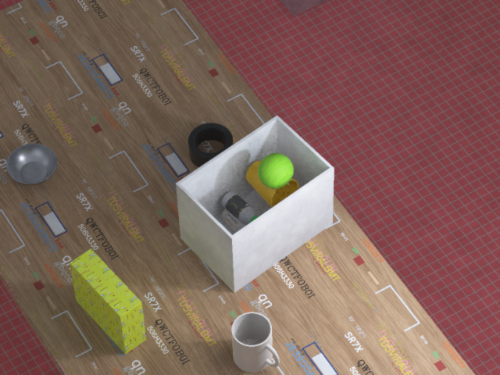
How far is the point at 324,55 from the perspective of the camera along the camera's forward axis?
19.414 ft

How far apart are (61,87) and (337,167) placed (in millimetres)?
1142

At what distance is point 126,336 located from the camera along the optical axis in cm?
429.4

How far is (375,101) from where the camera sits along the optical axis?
5.806 m

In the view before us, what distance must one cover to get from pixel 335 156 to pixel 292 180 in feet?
4.022

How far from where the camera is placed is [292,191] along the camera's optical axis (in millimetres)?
4494

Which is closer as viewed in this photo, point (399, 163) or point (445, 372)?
point (445, 372)

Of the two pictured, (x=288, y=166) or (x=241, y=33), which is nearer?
(x=288, y=166)

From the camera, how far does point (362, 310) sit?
4.403 meters

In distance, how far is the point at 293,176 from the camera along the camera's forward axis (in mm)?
4563

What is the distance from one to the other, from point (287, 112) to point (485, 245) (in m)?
0.743

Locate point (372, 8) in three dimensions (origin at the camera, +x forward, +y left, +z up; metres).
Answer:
(6.024, -0.382, 0.558)

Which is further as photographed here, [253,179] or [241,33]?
[241,33]

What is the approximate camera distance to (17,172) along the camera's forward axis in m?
4.644

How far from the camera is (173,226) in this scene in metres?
4.552

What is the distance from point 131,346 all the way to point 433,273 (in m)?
1.355

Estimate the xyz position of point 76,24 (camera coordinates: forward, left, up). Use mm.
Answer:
(4928, 443, 417)
